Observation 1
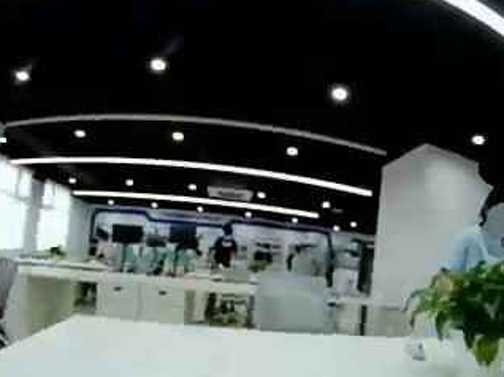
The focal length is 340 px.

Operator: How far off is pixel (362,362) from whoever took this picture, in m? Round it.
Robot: 0.5
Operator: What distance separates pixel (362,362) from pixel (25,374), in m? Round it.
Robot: 0.7
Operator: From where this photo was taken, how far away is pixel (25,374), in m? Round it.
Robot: 0.5
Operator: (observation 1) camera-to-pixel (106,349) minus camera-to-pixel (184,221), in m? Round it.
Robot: -4.5
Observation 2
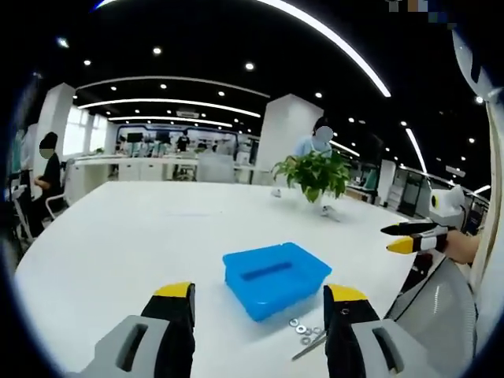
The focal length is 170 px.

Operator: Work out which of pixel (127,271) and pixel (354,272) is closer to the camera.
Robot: pixel (127,271)
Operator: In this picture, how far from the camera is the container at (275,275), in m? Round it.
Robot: 0.3
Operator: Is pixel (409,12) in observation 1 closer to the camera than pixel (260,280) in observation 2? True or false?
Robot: False
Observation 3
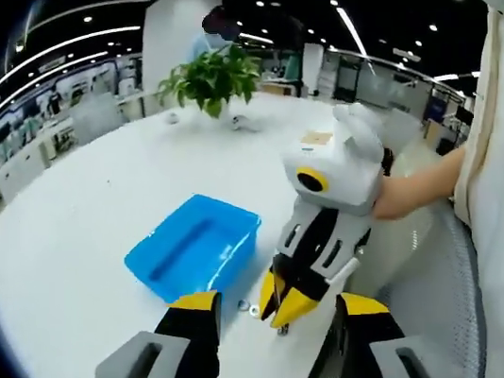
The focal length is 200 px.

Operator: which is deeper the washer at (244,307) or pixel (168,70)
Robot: pixel (168,70)
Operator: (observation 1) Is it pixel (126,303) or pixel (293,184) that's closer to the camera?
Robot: pixel (126,303)
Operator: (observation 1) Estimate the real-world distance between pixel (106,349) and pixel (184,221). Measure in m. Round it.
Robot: 4.6
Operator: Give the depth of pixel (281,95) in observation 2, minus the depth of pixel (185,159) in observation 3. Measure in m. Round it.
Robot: 2.7
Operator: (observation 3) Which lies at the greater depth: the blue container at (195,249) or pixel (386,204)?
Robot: blue container at (195,249)
